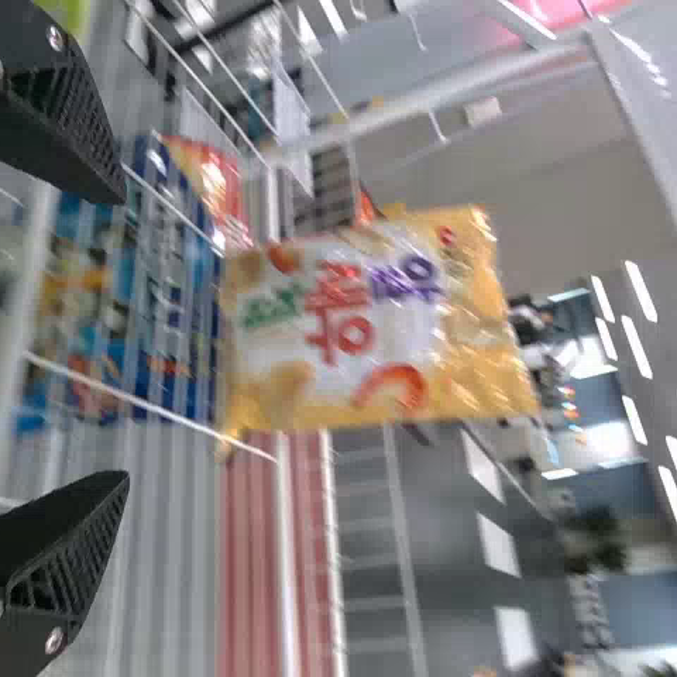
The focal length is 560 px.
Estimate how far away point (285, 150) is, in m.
0.609
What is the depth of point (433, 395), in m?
0.385
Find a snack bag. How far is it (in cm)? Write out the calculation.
Pixel: (371, 325)
Opposite edges: (232, 329), (505, 310)
Apparent size = sqrt((505 - 232)^2 + (329 - 310)^2) = 274 px
Real size ≈ 20.3 cm
Depth = focal length * real size / apparent size = 560 * 20.3 / 274 = 41.5 cm
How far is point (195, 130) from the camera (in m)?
2.296
